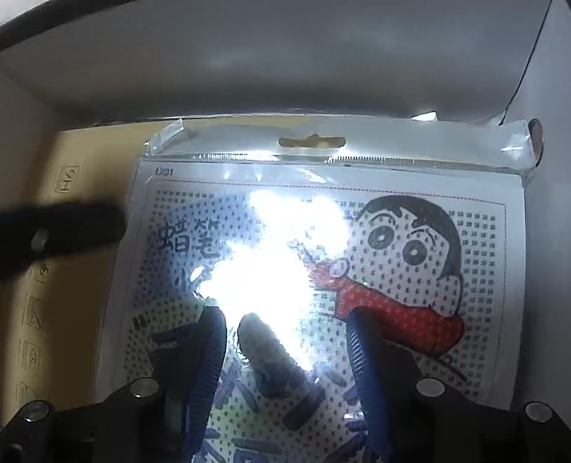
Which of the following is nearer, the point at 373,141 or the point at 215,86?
the point at 373,141

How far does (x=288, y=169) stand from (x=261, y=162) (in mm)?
13

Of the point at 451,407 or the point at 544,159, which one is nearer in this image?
the point at 451,407

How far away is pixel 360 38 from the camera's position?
0.428 ft

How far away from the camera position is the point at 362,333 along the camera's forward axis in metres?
0.102

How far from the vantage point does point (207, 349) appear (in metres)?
0.096

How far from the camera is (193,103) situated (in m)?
0.195

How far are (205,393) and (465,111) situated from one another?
16.3 cm

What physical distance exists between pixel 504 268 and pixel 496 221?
0.017m

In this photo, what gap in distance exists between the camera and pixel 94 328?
16.7 centimetres

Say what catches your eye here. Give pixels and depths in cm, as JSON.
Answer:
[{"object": "booklet", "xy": [70, 180], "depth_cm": 19.9}, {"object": "bag", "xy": [461, 229], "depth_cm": 12.0}]

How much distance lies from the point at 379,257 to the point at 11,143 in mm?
228

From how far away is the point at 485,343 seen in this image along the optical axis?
10.9 centimetres

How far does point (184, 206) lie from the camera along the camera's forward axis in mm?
154

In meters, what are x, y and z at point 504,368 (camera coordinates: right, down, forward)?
(0.075, 0.048, 0.106)

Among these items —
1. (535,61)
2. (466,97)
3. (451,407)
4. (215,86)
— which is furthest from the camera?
(215,86)

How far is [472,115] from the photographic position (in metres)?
0.161

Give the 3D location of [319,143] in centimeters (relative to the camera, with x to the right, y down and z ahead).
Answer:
(1.4, -3.6, 15.3)
